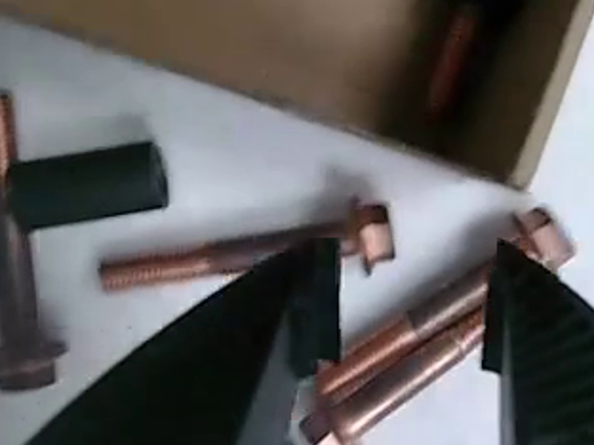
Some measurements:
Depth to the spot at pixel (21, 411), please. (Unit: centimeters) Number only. 23.2
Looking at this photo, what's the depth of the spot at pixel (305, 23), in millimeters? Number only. 212
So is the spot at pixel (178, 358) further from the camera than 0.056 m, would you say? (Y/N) Y.
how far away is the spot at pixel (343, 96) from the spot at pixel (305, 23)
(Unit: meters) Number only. 0.020
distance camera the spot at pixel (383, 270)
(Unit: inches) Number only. 8.8
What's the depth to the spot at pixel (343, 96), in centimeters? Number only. 21.4
